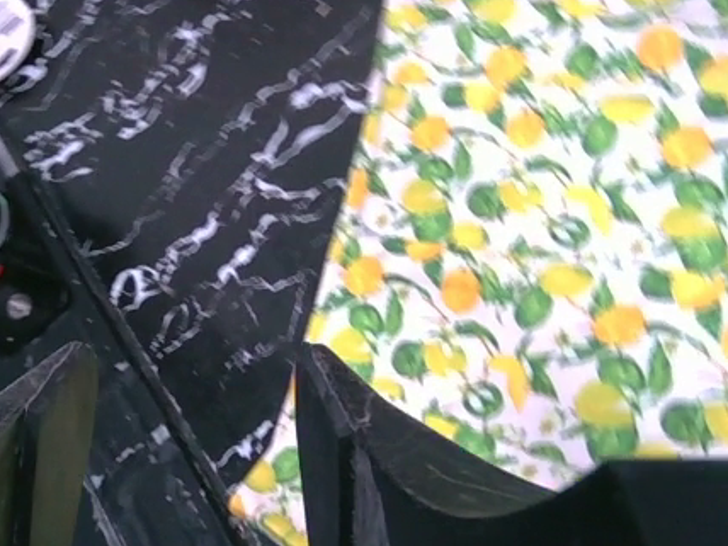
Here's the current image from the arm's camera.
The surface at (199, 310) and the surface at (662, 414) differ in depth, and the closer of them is the surface at (662, 414).
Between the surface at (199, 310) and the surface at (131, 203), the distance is 9.8 centimeters.
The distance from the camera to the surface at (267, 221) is 46.0 centimeters.
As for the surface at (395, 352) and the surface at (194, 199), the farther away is the surface at (194, 199).
